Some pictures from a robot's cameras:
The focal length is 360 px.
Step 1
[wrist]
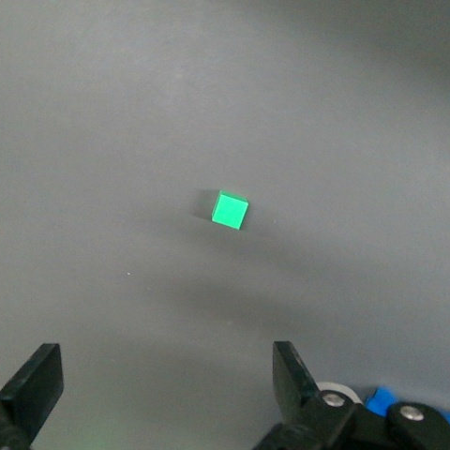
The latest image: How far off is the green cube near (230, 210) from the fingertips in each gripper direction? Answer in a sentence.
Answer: The move is 0.059 meters to the right, 0.059 meters up and 0.305 meters forward.
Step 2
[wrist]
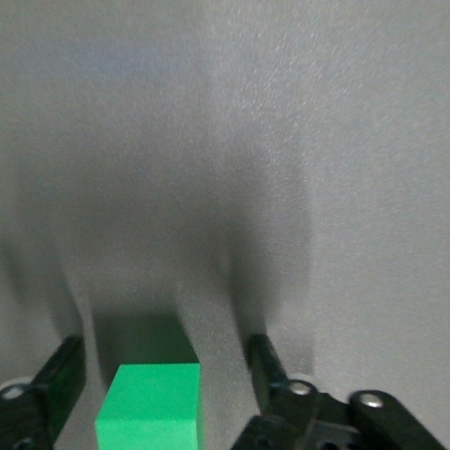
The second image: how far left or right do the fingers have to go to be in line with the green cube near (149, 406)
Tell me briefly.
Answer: Around 0.004 meters to the left.
